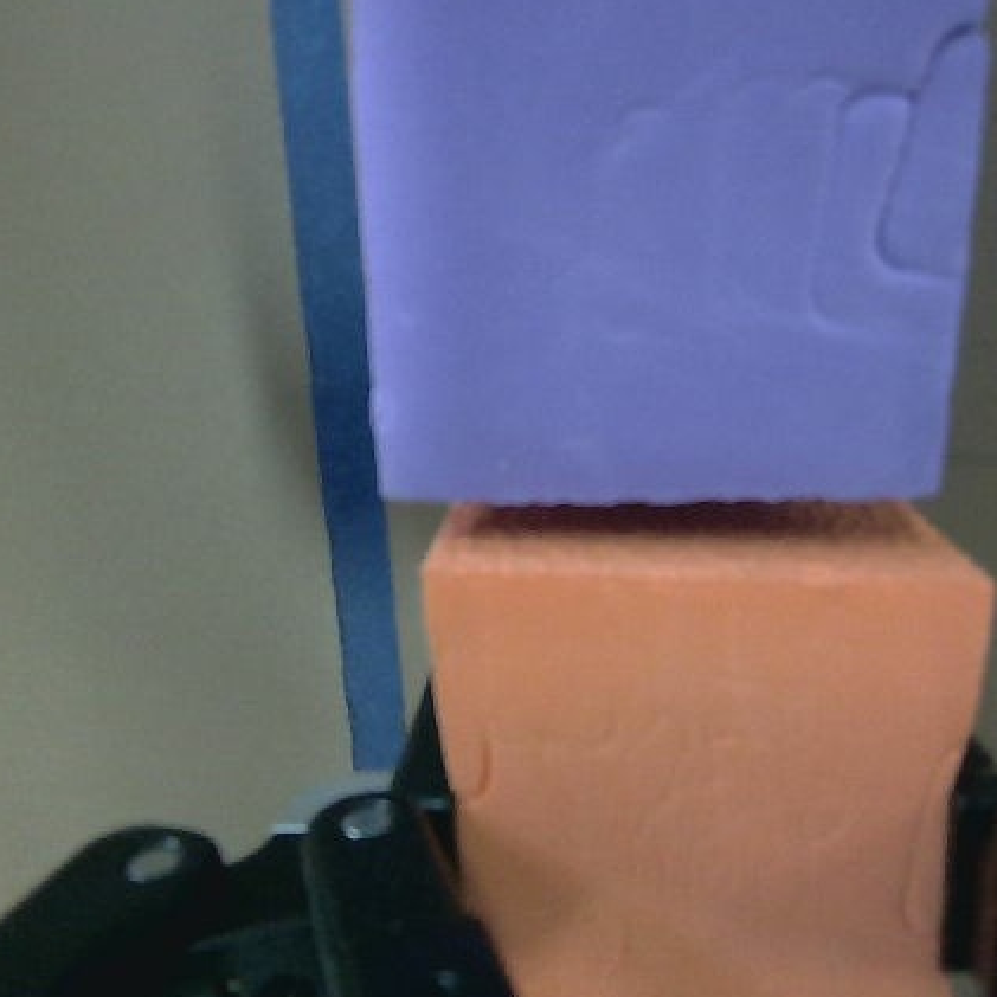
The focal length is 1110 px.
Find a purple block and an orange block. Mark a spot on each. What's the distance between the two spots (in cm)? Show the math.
Purple block: at (661, 183), depth ≈ 10.2 cm
Orange block: at (697, 706), depth ≈ 11.3 cm
Offset in the image plane ≈ 5.1 cm
Depth offset = 11.3 − 10.2 = 1.1 cm
Total distance = √(offset in the image plane² + depth offset²) = √(5.1² + 1.1²) = 5.2 cm
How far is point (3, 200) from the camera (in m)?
0.162
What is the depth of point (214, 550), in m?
0.177
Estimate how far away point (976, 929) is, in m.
0.083
